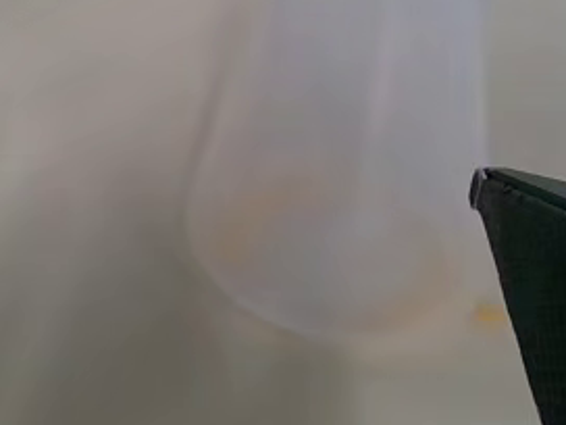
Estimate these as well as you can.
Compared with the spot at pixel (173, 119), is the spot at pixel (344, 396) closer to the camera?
Yes.
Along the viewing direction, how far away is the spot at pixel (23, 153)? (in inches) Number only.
11.2
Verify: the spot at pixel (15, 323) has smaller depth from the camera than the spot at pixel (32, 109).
Yes.
